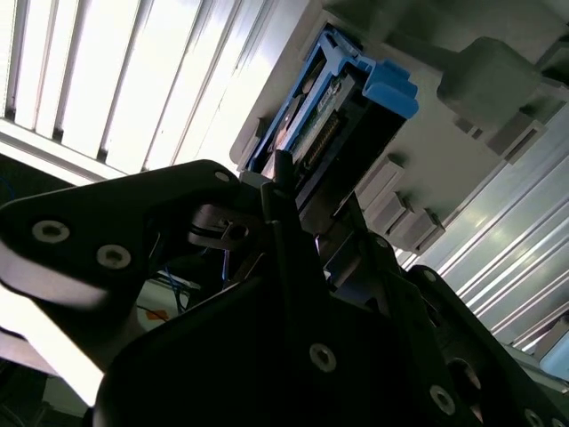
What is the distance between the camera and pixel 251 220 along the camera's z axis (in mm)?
111

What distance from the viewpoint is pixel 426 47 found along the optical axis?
0.613 feet

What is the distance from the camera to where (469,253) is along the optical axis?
1.193ft

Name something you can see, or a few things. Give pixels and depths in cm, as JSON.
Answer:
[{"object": "disk", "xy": [342, 106], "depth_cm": 13.2}]

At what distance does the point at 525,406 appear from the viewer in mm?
83

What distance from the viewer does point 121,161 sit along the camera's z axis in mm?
321

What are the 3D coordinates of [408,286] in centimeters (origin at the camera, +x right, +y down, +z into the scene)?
(3.5, 2.1, 9.8)

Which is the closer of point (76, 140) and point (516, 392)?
point (516, 392)

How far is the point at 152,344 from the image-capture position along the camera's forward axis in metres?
0.062

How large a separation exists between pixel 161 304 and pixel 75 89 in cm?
122.5

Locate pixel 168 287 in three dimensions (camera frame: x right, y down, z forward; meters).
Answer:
(-0.432, 0.286, 1.317)

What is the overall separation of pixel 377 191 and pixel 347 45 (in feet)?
0.530

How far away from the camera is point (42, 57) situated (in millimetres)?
274

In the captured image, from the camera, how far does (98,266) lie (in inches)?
2.63

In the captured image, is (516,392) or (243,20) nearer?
(516,392)

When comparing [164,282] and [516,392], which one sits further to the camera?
[164,282]

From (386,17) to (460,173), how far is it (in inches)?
5.76

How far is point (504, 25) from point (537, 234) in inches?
8.22
